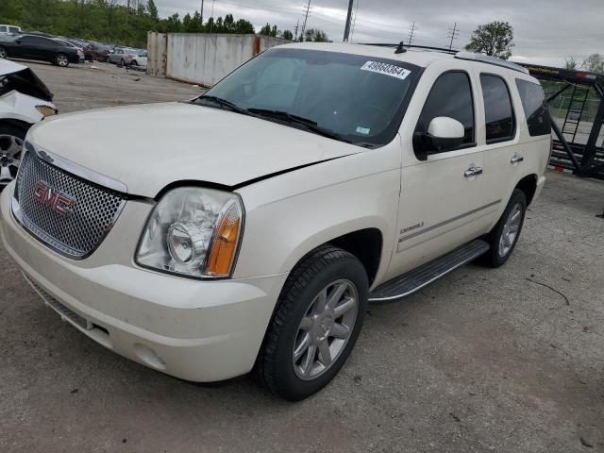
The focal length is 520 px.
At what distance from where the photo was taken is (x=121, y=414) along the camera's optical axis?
2.47 m

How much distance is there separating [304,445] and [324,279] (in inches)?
30.6

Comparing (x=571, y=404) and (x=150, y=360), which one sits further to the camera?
(x=571, y=404)

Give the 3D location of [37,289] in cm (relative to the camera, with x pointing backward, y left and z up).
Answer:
(-261, 134, -32)

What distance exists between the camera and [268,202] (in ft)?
7.14

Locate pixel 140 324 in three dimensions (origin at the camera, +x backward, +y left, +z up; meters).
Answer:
(-2.09, 0.66, -0.40)

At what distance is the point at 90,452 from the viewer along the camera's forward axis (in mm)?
2225

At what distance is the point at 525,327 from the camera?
3.93 m

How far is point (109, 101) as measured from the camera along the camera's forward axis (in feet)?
51.4

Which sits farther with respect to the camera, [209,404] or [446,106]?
[446,106]

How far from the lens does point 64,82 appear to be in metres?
20.3

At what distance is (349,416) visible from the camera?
2.65m

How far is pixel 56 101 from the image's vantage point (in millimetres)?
13625

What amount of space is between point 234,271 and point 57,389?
1.24 meters

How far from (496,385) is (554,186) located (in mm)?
8272

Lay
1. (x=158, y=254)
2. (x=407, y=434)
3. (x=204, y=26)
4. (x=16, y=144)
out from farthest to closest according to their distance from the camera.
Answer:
(x=204, y=26) → (x=16, y=144) → (x=407, y=434) → (x=158, y=254)

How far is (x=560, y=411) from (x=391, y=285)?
1.19 m

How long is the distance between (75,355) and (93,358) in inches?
4.0

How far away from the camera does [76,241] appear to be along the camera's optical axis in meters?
2.30

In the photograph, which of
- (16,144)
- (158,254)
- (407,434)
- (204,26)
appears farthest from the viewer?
(204,26)

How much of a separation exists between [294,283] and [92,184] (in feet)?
3.26

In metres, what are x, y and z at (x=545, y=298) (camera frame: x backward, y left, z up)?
(-4.52, -2.13, -0.63)
